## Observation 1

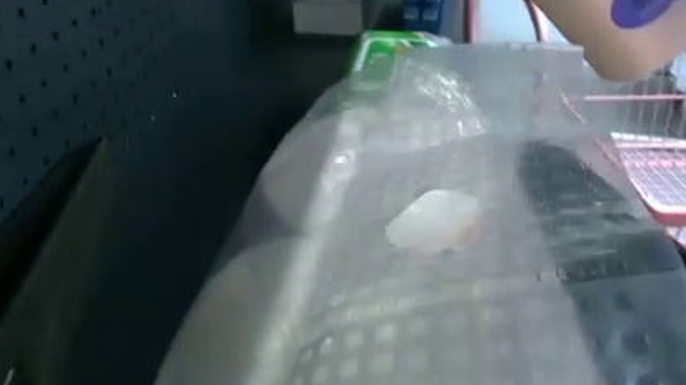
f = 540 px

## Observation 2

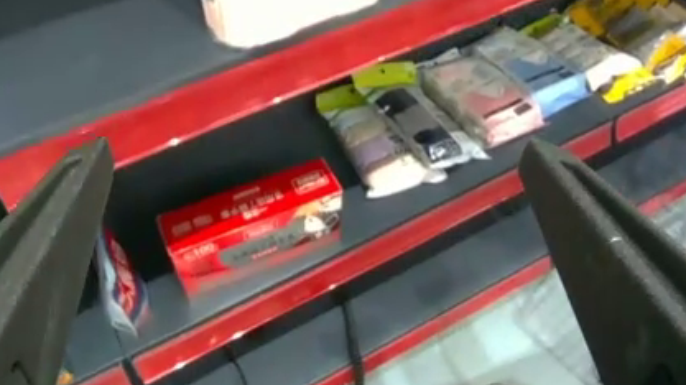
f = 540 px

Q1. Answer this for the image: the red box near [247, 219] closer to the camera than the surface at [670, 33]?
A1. yes

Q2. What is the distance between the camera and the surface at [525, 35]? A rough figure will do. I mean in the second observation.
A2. roughly 104cm

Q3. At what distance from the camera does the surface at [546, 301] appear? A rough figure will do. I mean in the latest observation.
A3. roughly 138cm

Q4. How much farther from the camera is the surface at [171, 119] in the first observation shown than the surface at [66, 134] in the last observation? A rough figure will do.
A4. 16cm

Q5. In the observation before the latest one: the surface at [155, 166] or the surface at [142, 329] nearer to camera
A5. the surface at [142, 329]

